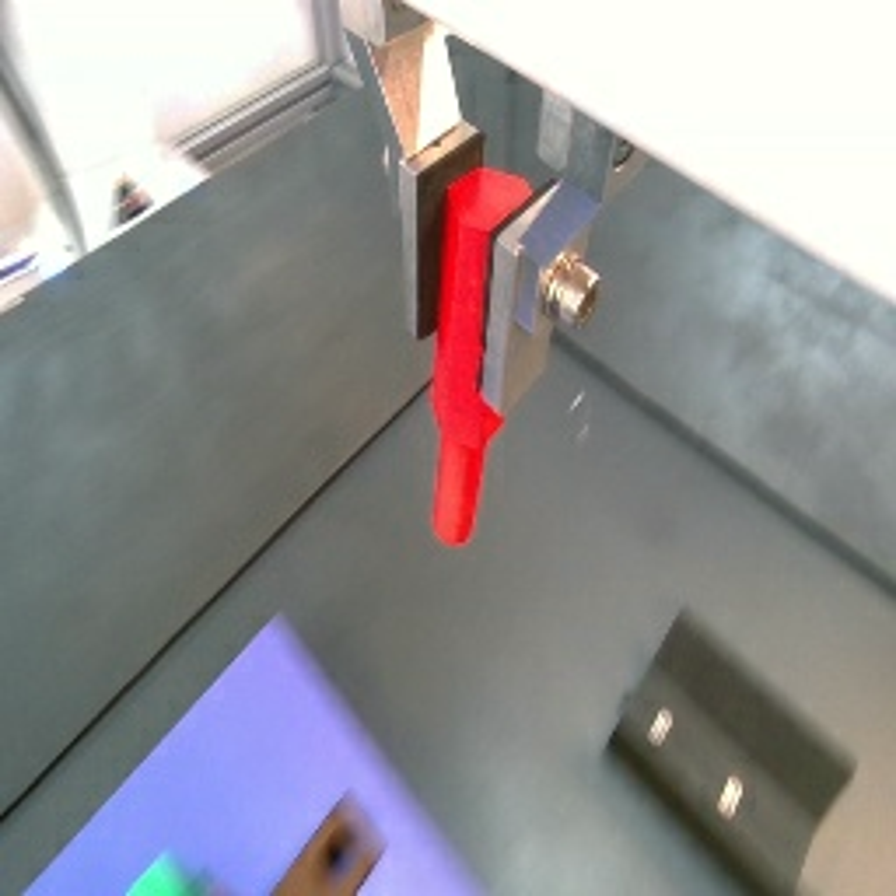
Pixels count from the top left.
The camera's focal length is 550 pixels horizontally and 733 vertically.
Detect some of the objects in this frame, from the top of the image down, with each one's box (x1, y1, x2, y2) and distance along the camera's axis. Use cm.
- black metal bracket: [612, 612, 854, 896], 35.9 cm
- purple board: [28, 620, 480, 896], 32.7 cm

